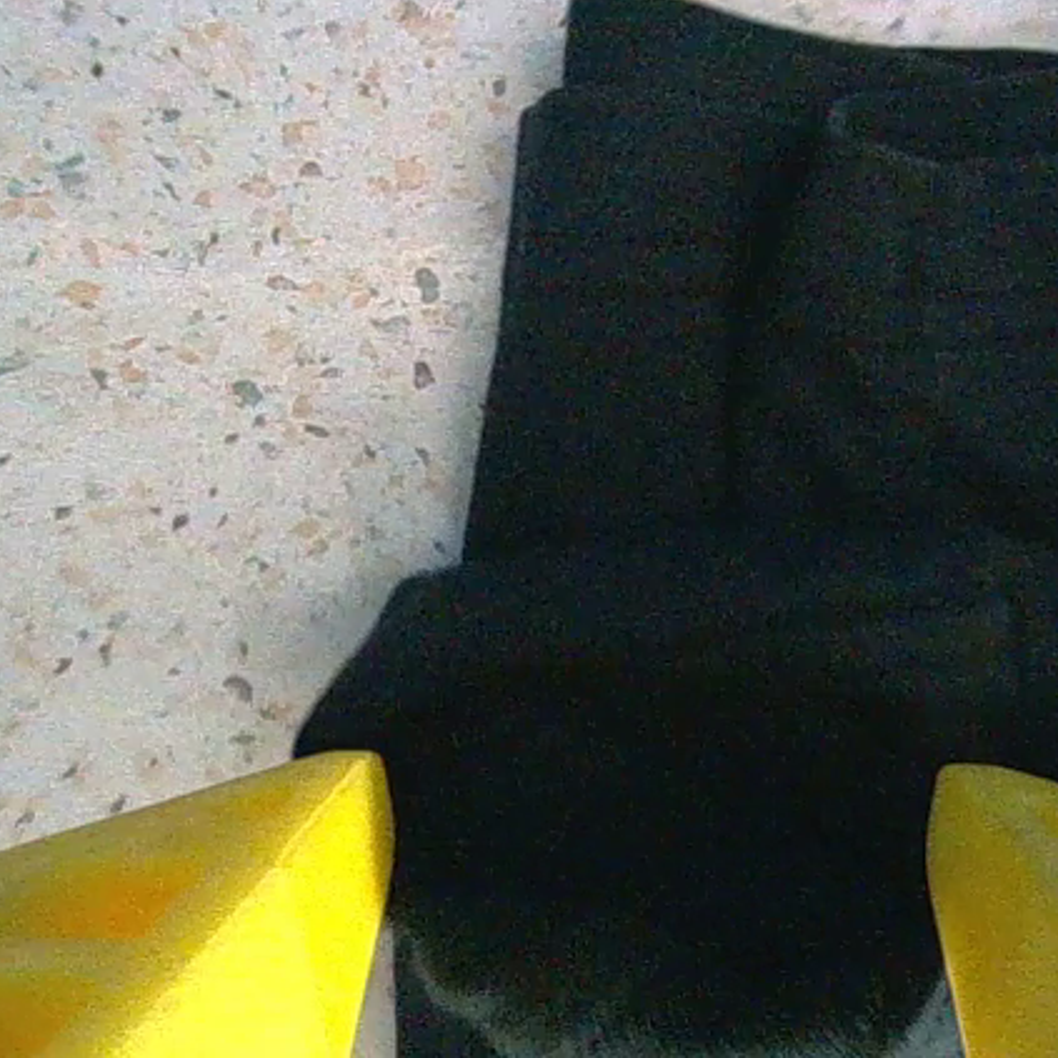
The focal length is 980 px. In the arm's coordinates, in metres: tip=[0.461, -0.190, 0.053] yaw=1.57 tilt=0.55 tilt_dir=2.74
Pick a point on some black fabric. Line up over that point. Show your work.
Black fabric: pixel (959, 406)
Where the gripper would land: (639, 786)
Gap right in the image ~ 0.043 m
Gap up in the image ~ 0.041 m
Image right, in the arm's axes = (cos(yaw), sin(yaw)) = (cos(1.57), sin(1.57)) = (0.001, 1.000)
Image up, in the arm's axes = (-sin(yaw), cos(yaw)) = (-1.000, 0.001)
Move = gap right * image right + gap up * image up = 0.043 * (0.001, 1.000) + 0.041 * (-1.000, 0.001) = (-0.041, 0.043) m
Goal = tip + move = (0.461, -0.190) + (-0.041, 0.043) = (0.420, -0.147) m
Distance to move = sqrt((-0.041)**2 + 0.043**2) = 0.059 m
Lined up already (within 0.02 m)? 0.059 >= 0.02, so no
